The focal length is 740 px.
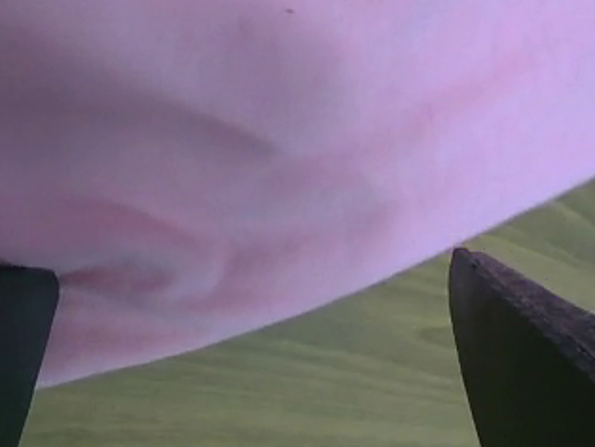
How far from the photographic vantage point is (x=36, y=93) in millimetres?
127

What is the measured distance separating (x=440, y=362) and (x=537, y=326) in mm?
139

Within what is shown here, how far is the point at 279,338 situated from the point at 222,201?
5.3 centimetres

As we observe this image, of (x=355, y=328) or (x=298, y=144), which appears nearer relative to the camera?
(x=298, y=144)

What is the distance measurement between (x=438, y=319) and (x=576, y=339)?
13.1cm

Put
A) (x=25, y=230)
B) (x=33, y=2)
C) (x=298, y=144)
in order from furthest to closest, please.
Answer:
1. (x=298, y=144)
2. (x=25, y=230)
3. (x=33, y=2)

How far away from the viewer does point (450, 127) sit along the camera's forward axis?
183mm

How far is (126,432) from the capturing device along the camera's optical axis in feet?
0.610

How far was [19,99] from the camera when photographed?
0.416 ft

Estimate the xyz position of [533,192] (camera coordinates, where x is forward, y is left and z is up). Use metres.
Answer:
(0.214, -0.068, 0.009)

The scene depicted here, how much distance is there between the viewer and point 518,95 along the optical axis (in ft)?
0.623

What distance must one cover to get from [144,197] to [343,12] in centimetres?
5.5

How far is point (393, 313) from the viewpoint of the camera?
215 millimetres

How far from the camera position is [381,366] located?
0.225m

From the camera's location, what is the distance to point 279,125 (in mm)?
154

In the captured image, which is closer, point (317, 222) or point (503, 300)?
point (503, 300)

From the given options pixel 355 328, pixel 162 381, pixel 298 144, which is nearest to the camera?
pixel 298 144

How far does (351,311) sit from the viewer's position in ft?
0.676

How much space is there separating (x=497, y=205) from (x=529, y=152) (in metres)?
0.017

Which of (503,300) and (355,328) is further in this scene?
(355,328)

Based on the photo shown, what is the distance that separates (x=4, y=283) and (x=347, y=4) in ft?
0.275

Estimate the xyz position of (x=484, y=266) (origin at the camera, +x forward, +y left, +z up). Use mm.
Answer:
(135, -33, -8)

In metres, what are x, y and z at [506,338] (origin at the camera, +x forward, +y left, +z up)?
(0.119, -0.033, -0.018)
